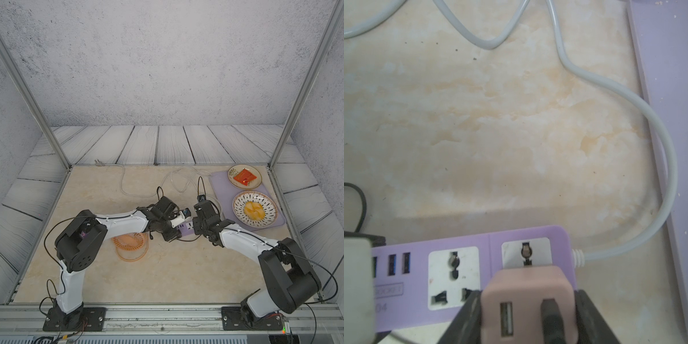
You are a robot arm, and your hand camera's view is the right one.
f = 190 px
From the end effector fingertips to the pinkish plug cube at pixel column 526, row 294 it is 1.7 centimeters.
